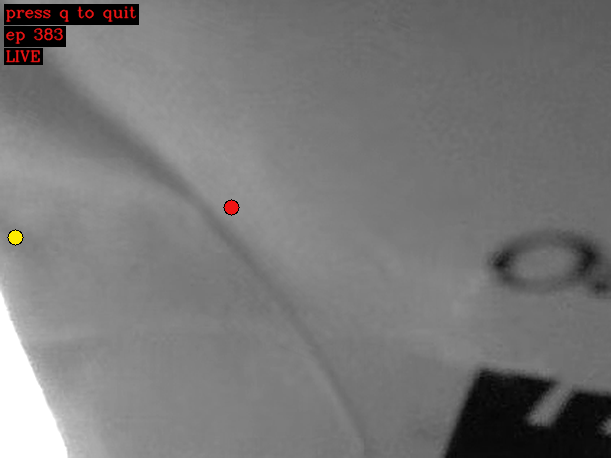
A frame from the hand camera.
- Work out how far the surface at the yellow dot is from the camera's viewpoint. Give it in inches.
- 2.7 in
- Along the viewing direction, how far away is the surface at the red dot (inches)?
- 2.5 in
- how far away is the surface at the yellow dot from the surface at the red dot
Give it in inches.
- 1.1 in
